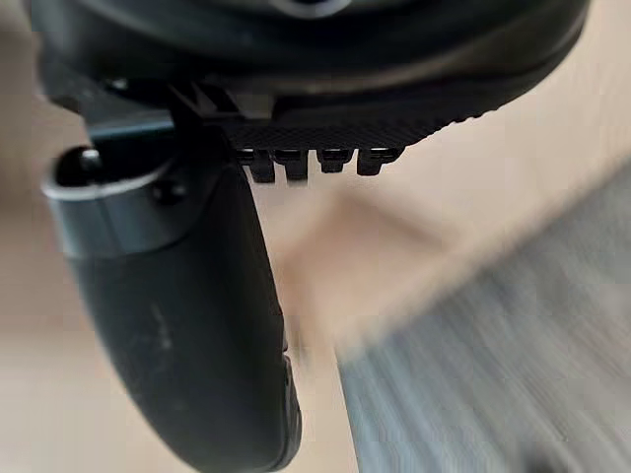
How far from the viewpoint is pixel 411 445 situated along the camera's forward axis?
0.614 meters

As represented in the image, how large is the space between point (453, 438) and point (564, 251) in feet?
1.304

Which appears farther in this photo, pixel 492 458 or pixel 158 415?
pixel 492 458

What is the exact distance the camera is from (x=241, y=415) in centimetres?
7.0

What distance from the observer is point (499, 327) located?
55.4 centimetres

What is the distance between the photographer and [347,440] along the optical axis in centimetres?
62.1

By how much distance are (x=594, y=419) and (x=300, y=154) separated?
613 millimetres

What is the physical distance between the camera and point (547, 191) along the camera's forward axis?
1.758ft

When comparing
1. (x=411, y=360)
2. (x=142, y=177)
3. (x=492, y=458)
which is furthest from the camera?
(x=411, y=360)

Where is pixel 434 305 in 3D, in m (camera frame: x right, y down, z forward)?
(0.247, 0.143, 0.646)

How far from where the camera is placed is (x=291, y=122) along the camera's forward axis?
65 mm

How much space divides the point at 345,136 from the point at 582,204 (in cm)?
62.7

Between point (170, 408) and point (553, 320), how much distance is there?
2.029ft

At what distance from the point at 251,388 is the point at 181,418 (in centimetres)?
1.6

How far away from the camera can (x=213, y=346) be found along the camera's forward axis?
0.062 meters

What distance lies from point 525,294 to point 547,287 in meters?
0.035

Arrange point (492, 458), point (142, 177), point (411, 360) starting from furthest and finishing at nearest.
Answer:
point (411, 360) → point (492, 458) → point (142, 177)

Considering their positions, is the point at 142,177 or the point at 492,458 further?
the point at 492,458

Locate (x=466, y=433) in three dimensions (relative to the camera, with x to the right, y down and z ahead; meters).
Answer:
(0.271, 0.357, 0.550)

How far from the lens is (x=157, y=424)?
0.066 meters

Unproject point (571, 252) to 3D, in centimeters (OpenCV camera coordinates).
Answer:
(42.9, 2.1, 50.8)

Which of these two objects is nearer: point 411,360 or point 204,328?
point 204,328

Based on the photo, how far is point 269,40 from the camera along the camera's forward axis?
4.5 centimetres
